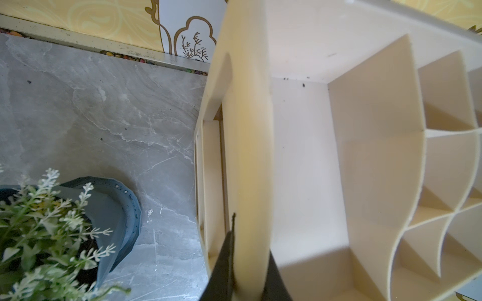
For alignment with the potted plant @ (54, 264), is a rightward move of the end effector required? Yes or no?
no
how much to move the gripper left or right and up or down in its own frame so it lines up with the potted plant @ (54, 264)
5.4 inches to the left, 1.6 inches down
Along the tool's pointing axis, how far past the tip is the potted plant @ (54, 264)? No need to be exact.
roughly 1 centimetre
